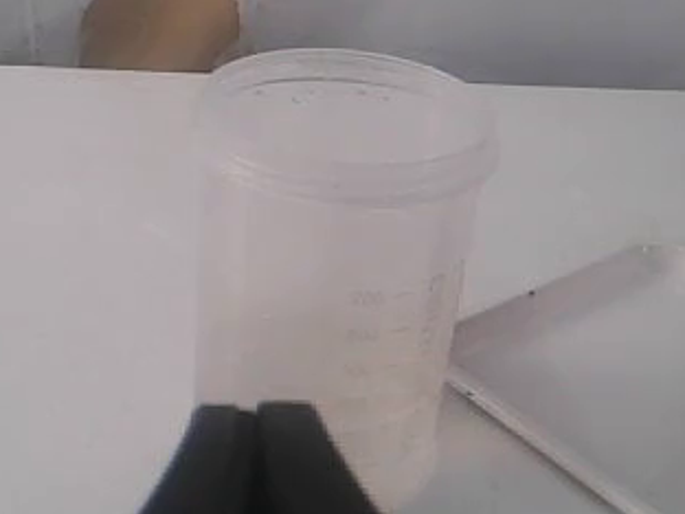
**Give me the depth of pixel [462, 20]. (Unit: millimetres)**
761

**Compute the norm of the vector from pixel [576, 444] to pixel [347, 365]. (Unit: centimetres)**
12.0

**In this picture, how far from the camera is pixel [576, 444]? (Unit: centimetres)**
42.9

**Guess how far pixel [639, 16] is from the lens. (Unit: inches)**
30.7

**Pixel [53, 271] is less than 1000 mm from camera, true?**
yes

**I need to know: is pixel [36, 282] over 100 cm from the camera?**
no

